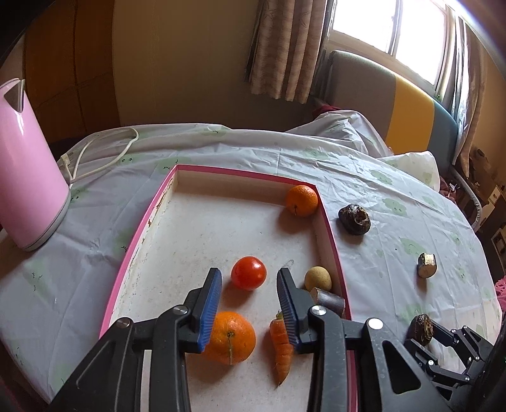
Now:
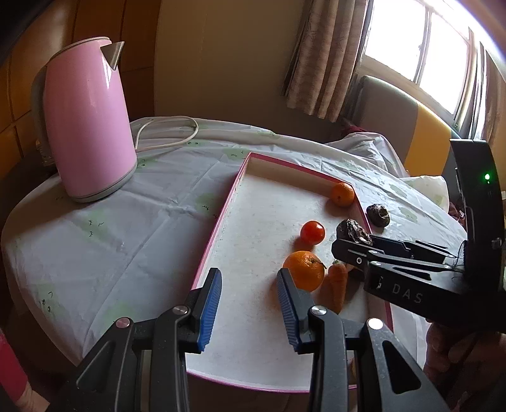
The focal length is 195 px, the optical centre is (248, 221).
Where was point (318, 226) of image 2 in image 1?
[256, 264]
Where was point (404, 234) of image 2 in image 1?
[391, 236]
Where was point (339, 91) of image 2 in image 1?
[306, 69]
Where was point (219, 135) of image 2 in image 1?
[155, 144]
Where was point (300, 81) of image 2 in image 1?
[263, 64]
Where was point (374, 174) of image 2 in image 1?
[350, 160]
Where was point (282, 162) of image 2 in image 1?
[218, 170]
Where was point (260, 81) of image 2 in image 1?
[221, 70]
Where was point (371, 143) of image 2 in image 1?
[346, 121]
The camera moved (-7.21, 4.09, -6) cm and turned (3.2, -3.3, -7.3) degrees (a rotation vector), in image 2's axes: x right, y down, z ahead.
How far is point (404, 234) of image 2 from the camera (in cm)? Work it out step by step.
Match in image 1: (391, 236)
Lens distortion: too large to triangulate
Depth ≈ 28.8 cm
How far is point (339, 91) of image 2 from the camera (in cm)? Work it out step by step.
Match in image 1: (306, 69)
Lens distortion: too large to triangulate
Depth ≈ 79.7 cm
